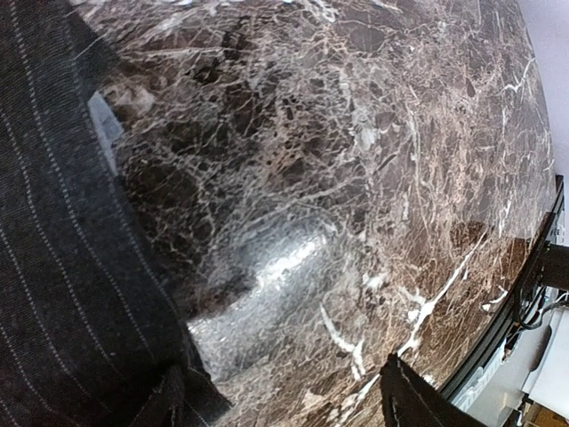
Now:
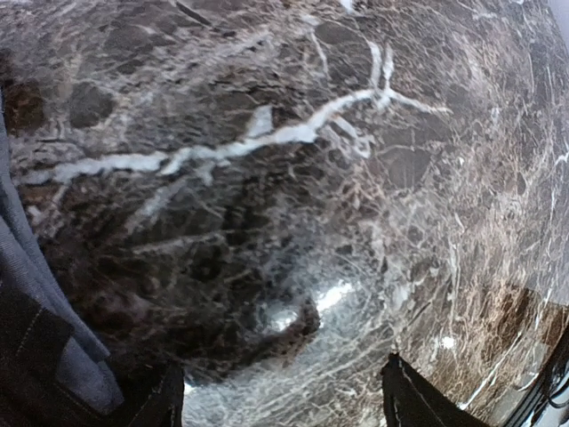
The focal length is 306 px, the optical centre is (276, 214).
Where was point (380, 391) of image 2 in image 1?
[359, 236]
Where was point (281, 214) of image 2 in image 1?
[267, 44]
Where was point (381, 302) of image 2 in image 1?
[352, 137]
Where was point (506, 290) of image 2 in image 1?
[466, 177]
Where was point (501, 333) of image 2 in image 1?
[467, 221]
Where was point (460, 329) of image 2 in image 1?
[426, 195]
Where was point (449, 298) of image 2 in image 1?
[412, 158]
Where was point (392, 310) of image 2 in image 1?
[362, 148]
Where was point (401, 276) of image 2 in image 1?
[367, 119]
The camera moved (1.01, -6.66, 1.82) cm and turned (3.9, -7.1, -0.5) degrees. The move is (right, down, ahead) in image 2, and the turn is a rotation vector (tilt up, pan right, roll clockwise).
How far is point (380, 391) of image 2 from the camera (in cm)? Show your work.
Match in image 1: (359, 236)
Lens distortion: too large to triangulate
Depth ≈ 13.0 cm
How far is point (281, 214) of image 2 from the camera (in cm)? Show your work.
Match in image 1: (267, 44)
Lens distortion: too large to triangulate
Depth ≈ 10.7 cm
